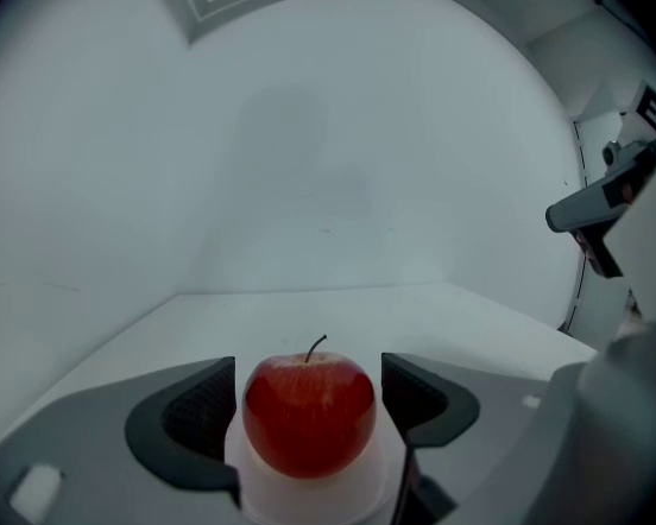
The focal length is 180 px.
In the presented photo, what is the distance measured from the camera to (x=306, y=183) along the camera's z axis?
41.8cm

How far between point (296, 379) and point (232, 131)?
1.750 ft

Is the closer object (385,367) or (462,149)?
(385,367)

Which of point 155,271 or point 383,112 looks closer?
point 155,271

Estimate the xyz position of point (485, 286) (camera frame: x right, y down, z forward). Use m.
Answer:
(0.623, 0.087, 0.580)

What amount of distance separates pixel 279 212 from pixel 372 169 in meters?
0.264

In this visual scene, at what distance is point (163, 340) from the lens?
21.2 cm

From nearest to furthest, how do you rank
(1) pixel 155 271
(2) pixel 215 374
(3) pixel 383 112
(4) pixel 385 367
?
(2) pixel 215 374
(4) pixel 385 367
(1) pixel 155 271
(3) pixel 383 112

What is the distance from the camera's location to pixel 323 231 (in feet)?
1.455

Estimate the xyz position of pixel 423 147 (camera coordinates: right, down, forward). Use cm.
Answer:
(28.5, -34.3, 45.5)

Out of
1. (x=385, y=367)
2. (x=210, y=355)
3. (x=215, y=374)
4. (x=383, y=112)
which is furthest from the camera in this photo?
(x=383, y=112)

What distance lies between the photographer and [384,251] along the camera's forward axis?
1.574ft

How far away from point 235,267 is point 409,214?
0.486 metres

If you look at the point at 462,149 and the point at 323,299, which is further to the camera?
the point at 462,149

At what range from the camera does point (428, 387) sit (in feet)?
0.165

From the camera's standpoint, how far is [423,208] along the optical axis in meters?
0.483

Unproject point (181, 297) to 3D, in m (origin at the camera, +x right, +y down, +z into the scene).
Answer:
(-0.390, 0.089, 0.387)

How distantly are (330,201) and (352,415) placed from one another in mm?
434

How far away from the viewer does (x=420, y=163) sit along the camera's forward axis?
1.511 feet

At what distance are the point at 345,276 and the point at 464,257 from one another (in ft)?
1.407

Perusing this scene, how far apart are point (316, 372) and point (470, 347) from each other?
28.0 cm

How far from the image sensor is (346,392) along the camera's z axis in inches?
2.49

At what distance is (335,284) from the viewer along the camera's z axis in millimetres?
469
